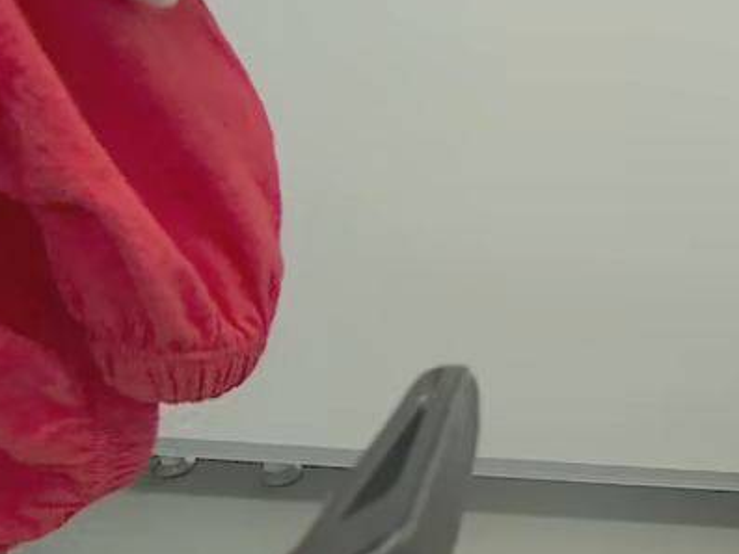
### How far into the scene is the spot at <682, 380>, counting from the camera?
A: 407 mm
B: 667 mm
B

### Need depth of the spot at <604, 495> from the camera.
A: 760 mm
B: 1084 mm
A

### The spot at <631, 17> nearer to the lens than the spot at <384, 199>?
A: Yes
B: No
A

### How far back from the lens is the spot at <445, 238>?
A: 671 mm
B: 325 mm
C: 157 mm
A

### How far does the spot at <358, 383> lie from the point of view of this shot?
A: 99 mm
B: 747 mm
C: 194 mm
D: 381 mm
B

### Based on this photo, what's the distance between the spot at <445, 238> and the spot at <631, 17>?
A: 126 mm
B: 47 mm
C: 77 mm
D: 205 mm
D

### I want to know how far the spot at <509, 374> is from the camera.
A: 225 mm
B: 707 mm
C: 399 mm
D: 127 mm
B

